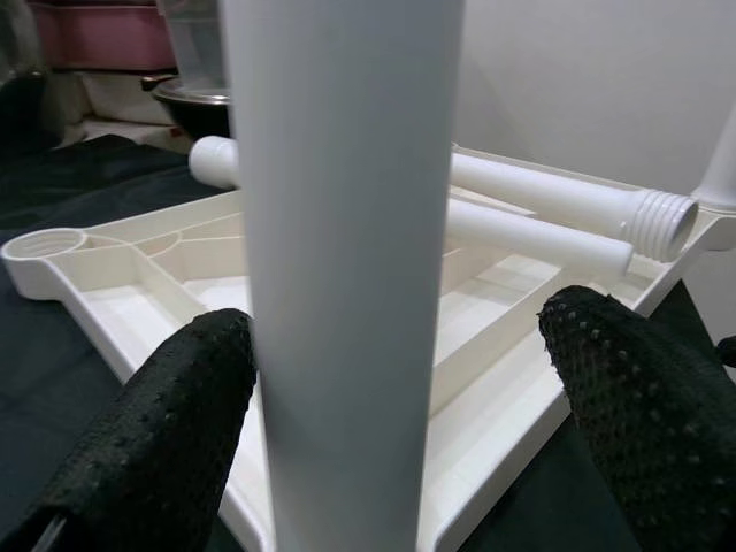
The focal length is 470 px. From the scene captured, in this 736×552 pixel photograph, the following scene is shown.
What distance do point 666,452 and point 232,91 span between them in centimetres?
8.0

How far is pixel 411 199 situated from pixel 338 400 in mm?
37

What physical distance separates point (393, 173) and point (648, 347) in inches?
1.85

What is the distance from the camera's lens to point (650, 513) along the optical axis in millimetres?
67

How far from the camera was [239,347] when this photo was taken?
0.281ft

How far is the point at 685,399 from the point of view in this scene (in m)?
0.062

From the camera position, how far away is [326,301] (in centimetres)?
7.4

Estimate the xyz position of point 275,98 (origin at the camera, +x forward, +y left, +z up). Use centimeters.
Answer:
(6.4, 1.3, 2.5)

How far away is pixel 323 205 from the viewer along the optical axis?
6.8cm

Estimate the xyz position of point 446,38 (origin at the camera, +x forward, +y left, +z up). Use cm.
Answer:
(6.3, -1.1, 3.3)

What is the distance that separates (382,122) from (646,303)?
0.802 feet

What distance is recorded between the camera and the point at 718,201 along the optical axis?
354 mm

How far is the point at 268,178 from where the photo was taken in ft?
0.227

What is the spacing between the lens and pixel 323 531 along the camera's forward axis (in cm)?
9.4

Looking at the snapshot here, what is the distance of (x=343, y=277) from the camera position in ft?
0.237

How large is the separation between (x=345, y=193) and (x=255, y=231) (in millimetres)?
18

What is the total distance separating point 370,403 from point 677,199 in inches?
11.25

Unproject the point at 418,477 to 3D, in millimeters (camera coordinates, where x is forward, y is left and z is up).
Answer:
(97, -10, -41)
